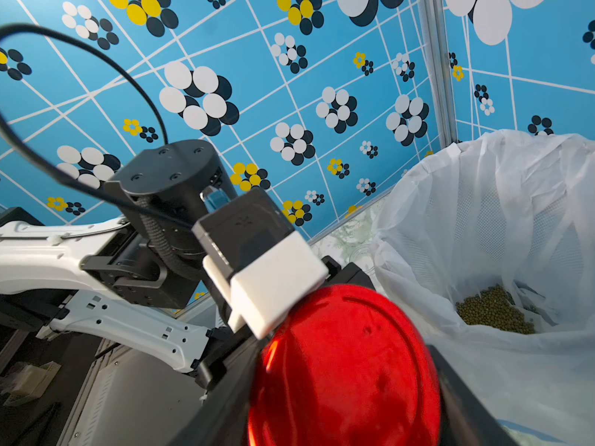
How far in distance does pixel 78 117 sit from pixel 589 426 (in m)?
0.782

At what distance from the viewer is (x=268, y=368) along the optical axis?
7.5 cm

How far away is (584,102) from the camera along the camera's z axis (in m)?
0.347

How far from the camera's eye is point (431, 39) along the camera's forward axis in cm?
55.8

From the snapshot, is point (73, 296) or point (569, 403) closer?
point (569, 403)

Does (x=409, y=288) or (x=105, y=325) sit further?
(x=105, y=325)

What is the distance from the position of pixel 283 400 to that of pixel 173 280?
0.184 metres

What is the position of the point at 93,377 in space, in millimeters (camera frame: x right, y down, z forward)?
(-561, 404, 804)

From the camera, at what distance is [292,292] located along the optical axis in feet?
0.286

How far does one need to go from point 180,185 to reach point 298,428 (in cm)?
13.5

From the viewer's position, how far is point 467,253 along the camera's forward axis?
1.234ft

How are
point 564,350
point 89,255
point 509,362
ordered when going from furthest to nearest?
point 89,255
point 509,362
point 564,350

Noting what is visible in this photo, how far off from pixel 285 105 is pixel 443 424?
0.608 meters

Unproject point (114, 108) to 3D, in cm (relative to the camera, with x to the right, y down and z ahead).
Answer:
(-34.5, -20.6, 53.4)

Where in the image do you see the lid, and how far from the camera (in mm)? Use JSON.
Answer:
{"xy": [349, 371], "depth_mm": 69}

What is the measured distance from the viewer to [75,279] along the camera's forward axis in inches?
10.31

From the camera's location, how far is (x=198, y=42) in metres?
0.500

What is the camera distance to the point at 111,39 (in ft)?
1.578
